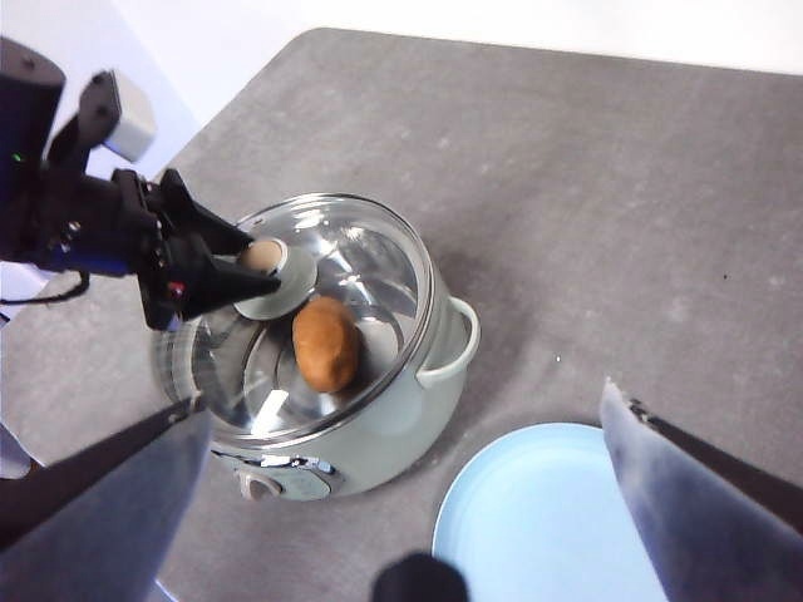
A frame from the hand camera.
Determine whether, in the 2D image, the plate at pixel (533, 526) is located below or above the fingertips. Below.
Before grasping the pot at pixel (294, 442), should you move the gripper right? No.
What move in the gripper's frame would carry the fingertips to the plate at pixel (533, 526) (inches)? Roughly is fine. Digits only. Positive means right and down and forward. [4, 10, 9]
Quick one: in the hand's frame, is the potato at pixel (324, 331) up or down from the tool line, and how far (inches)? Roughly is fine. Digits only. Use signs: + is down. 5
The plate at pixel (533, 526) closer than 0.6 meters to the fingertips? Yes.
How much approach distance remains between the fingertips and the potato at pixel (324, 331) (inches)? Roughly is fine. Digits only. 13
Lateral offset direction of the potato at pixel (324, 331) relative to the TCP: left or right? left
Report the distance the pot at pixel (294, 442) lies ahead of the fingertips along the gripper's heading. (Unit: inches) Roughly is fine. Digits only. 9
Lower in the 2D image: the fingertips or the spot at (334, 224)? The fingertips.
